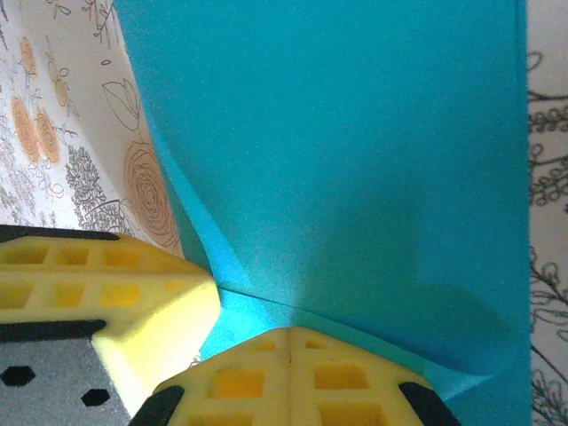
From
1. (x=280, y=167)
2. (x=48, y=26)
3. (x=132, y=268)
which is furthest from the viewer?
(x=48, y=26)

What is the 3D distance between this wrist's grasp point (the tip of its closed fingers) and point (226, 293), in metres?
0.027

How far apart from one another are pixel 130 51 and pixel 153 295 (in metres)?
0.075

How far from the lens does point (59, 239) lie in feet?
0.344

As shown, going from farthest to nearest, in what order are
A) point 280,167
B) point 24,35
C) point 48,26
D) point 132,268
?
point 24,35, point 48,26, point 132,268, point 280,167

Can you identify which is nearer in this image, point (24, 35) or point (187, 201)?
point (187, 201)

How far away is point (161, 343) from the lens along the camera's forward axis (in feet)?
0.292

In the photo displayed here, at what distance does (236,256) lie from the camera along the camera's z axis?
0.327 ft

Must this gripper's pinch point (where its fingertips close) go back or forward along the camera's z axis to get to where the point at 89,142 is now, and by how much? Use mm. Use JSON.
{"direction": "forward", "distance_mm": 57}

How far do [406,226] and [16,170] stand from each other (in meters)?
0.298

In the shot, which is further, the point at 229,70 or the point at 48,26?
the point at 48,26

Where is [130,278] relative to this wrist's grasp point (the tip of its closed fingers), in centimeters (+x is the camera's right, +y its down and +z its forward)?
(-4.4, -1.7, 0.2)

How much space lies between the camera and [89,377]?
78mm

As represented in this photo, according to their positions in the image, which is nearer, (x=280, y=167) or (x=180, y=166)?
(x=280, y=167)

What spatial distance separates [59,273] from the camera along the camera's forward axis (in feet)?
0.295

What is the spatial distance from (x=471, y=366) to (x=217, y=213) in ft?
0.232

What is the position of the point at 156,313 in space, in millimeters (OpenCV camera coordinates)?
(-33, 25, 86)

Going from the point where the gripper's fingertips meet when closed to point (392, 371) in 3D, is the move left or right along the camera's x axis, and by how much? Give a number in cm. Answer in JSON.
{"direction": "right", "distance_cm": 1.9}

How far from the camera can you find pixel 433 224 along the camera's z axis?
2.35 inches

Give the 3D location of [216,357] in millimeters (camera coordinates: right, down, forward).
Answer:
(-15, 31, 73)

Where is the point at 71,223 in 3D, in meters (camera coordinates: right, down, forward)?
(-0.125, 0.006, 0.199)

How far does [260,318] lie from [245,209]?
33mm

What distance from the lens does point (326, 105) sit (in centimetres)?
6.7

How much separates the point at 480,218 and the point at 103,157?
142mm

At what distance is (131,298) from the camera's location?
9.3 centimetres

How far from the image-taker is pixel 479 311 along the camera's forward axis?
0.058m
